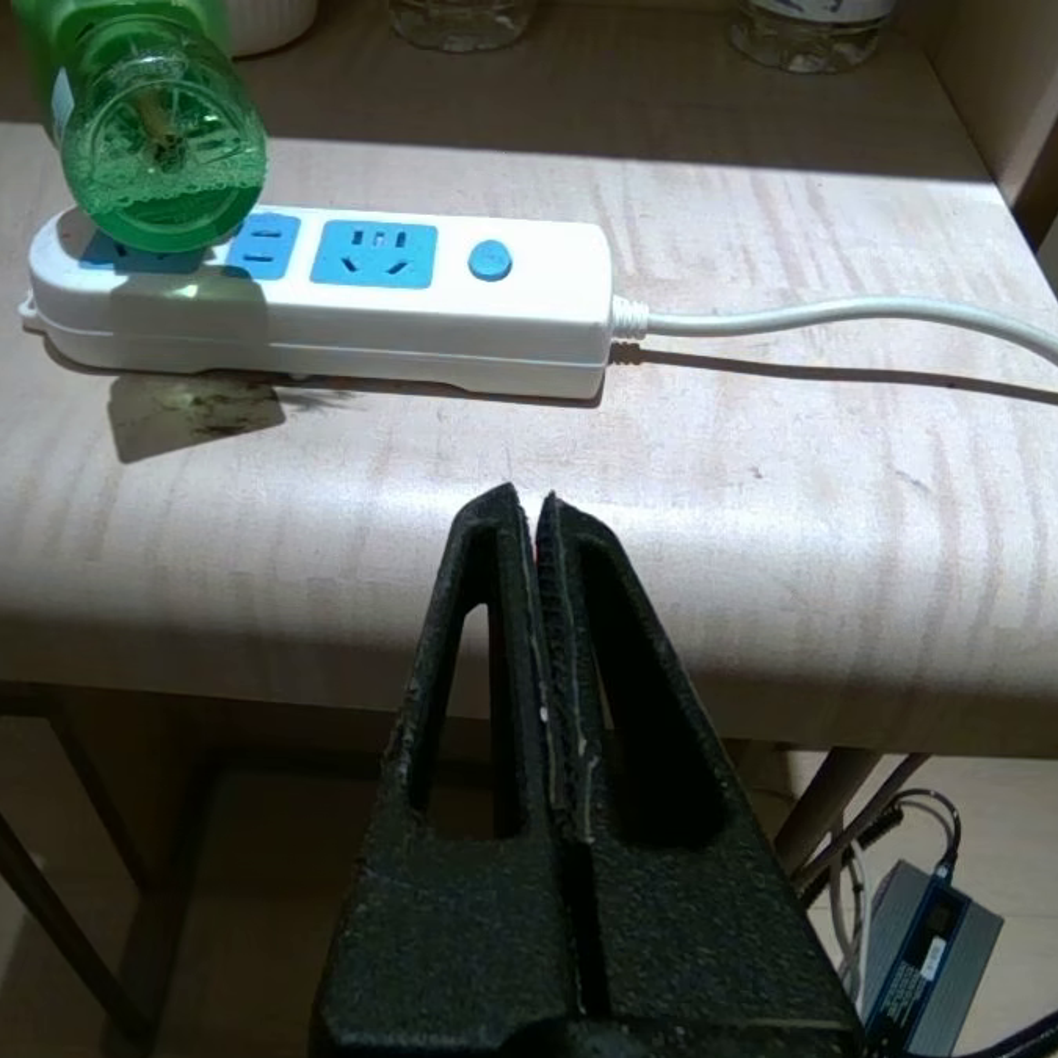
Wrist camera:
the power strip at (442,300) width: 2.0 in
